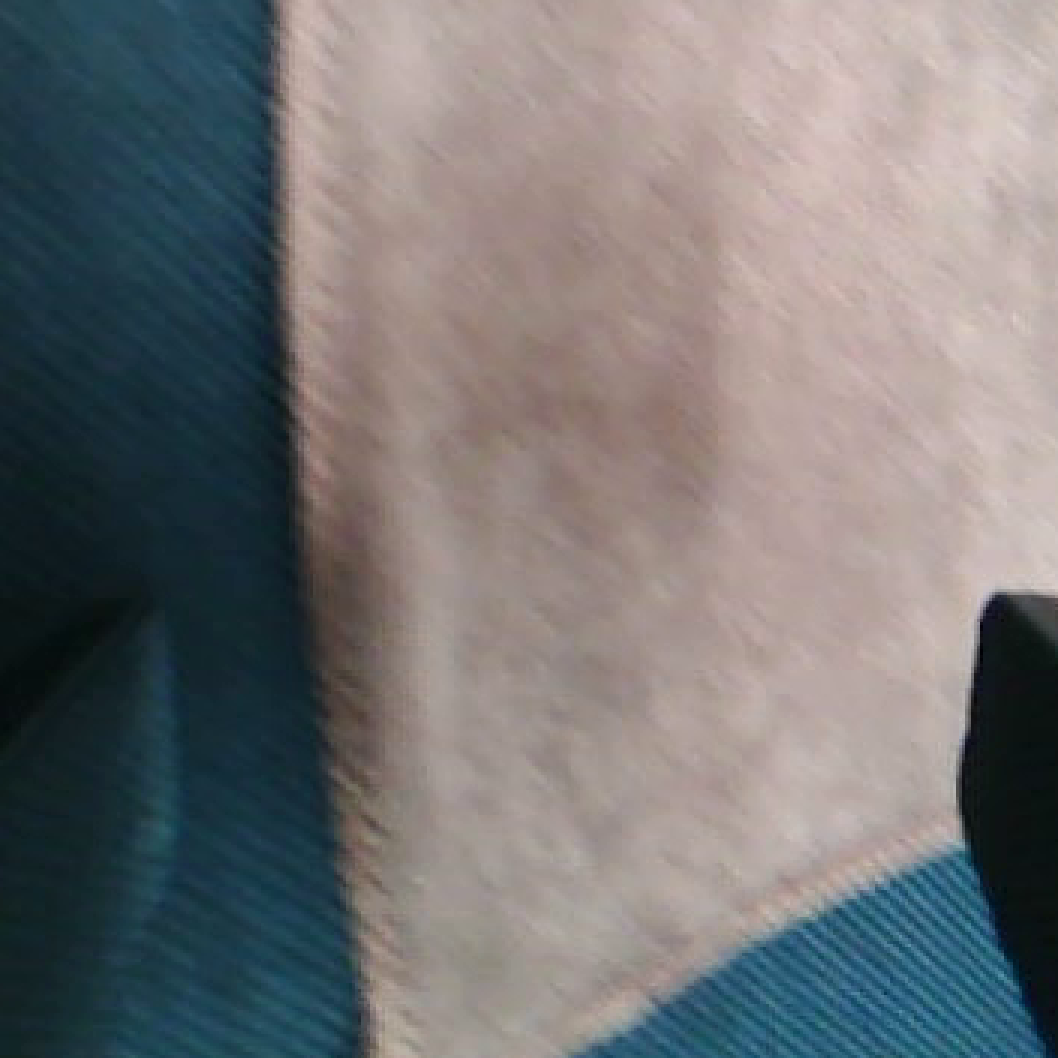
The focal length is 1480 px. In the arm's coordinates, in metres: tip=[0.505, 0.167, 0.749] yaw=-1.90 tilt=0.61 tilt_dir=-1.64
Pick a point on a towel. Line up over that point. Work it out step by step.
Towel: pixel (816, 262)
Spot straight below the gripper: (430, 610)
Gap right in the picture ≈ 0.052 m
Gap up in the picture ≈ 0.028 m
Picture right, in the arm's axes = (cos(yaw), sin(yaw)) = (cos(-1.90), sin(-1.90)) = (-0.323, -0.946)
Picture up, in the arm's axes = (-sin(yaw), cos(yaw)) = (0.946, -0.323)
Move = gap right * picture right + gap up * picture up = 0.052 * (-0.323, -0.946) + 0.028 * (0.946, -0.323) = (0.010, -0.058) m
New position = tip + move = (0.505, 0.167) + (0.010, -0.058) = (0.515, 0.109) m
Distance to move = sqrt(0.010^2 + (-0.058)^2) = 0.059 m
Lined up before the move (within 0.02 m)? 0.059 >= 0.02, so no
